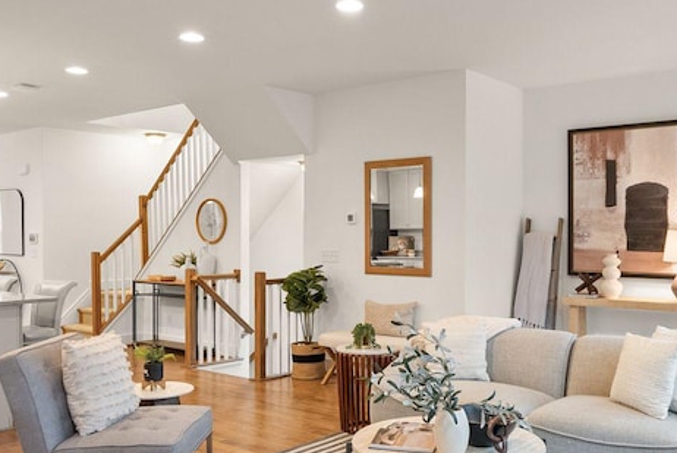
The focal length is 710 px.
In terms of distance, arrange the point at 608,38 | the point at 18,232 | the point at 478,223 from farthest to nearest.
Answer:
the point at 18,232, the point at 478,223, the point at 608,38

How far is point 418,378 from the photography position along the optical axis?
2943 mm

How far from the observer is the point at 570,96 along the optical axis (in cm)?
629

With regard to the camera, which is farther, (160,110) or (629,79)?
(160,110)

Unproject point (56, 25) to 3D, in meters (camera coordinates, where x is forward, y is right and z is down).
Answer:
(4.70, -1.79, -1.28)

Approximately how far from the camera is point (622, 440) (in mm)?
3418

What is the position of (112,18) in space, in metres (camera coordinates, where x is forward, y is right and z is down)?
(4.52, -1.38, -1.28)

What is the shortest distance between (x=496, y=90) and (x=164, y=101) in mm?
3329

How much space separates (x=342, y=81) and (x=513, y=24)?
2063mm

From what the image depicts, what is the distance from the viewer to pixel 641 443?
11.0 feet

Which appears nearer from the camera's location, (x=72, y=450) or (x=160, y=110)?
(x=72, y=450)

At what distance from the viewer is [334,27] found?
4.64 meters

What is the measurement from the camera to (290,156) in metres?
7.14

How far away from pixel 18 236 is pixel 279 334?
449cm

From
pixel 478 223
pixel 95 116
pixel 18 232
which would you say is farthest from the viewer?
pixel 18 232

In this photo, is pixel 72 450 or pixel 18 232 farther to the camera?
pixel 18 232

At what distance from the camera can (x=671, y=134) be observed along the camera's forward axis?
18.6 ft

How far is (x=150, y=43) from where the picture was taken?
5.12 meters

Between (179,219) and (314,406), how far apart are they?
3669 mm

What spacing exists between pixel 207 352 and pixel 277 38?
409 centimetres

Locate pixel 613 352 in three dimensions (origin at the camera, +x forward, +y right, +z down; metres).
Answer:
(4.05, 1.62, 0.74)

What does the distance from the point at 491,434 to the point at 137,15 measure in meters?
3.23

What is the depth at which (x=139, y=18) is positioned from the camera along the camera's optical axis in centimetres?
451
